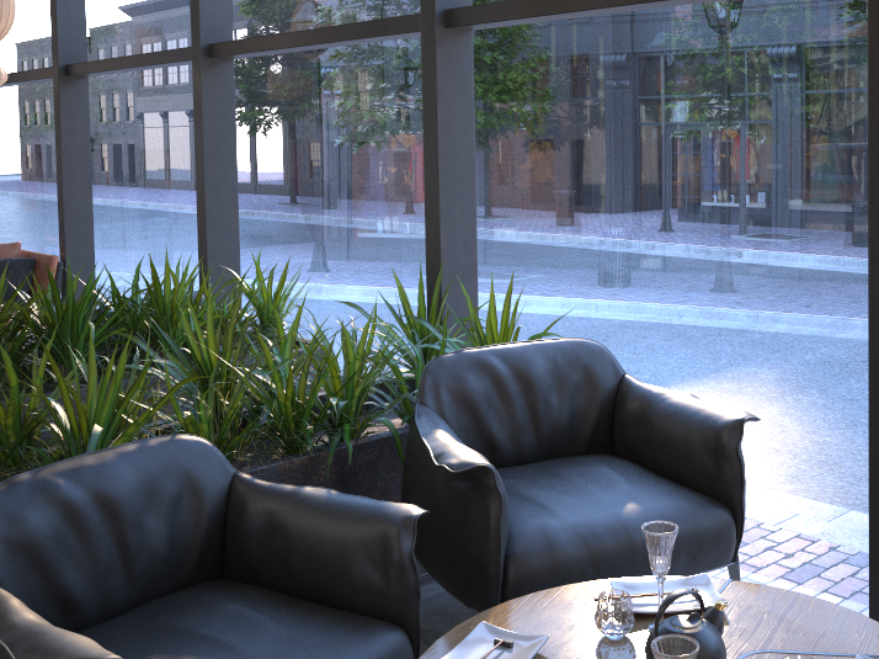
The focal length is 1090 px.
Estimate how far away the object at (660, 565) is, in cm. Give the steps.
Edges: (642, 524), (661, 608)
True span ~ 19.0 cm
Span in the image = sqrt((661 - 642)**2 + (608 - 524)**2) = 86 px
Depth = focal length * true span / span in the image = 1090 * 19.0 / 86 = 240.8 cm
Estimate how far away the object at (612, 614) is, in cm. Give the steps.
Edges: (611, 588), (611, 640)
True span ~ 11.3 cm
Span in the image = 640 - 588 = 52 px
Depth = focal length * true span / span in the image = 1090 * 11.3 / 52 = 236.9 cm
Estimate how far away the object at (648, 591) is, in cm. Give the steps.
Edges: (608, 587), (713, 583)
True span ~ 24.4 cm
Span in the image = sqrt((713 - 608)**2 + (587 - 583)**2) = 105 px
Depth = focal length * true span / span in the image = 1090 * 24.4 / 105 = 253.3 cm
